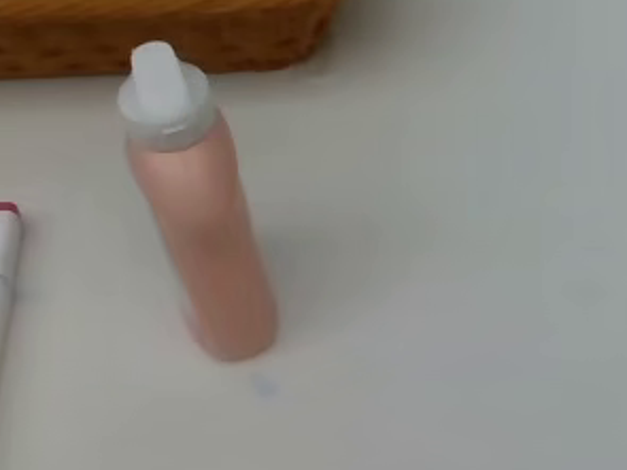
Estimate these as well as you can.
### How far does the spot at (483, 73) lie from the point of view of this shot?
About 537 millimeters.

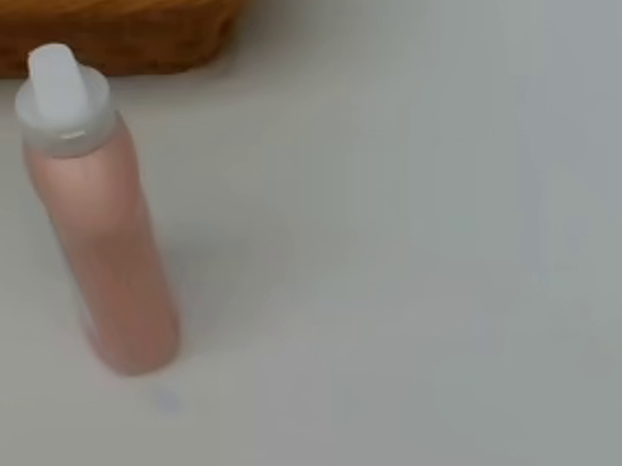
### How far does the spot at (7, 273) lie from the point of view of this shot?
About 487 millimeters.

